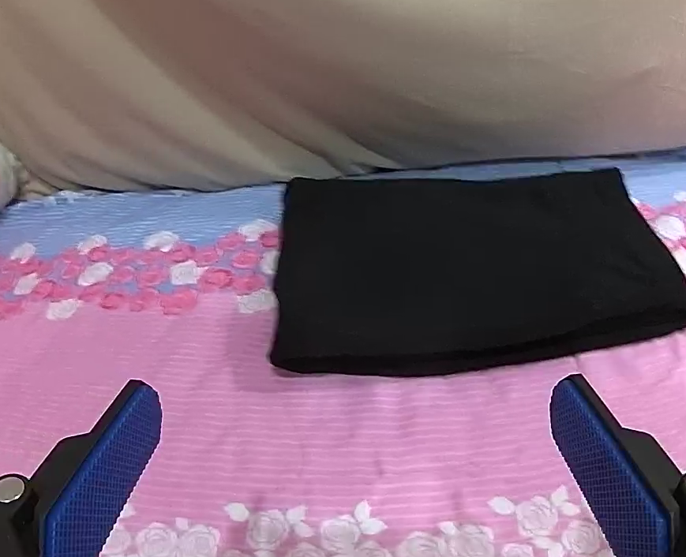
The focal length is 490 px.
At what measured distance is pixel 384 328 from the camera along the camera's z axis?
1.056 ft

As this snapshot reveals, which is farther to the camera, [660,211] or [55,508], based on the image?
[660,211]

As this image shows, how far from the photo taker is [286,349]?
31.1cm

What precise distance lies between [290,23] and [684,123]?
433mm

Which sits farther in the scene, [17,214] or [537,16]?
[17,214]

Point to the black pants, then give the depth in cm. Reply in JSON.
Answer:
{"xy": [471, 271], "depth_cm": 36.1}

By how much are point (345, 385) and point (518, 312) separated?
127 mm

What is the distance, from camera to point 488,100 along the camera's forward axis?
0.426m

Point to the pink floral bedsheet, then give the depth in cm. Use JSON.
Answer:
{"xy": [354, 469], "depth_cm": 26.5}

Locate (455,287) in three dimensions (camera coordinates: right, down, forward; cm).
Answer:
(8.1, 0.7, 35.0)

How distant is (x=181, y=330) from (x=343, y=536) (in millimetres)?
209

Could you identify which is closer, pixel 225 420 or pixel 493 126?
pixel 225 420

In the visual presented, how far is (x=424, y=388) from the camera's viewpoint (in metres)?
0.309

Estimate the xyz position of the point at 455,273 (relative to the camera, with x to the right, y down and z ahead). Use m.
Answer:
(0.084, -0.003, 0.362)

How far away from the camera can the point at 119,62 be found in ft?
1.376

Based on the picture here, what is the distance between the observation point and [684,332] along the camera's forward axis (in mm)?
310

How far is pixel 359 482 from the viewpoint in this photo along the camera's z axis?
25.7 centimetres

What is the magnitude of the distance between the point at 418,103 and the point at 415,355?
252 mm

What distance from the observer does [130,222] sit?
51.7 centimetres
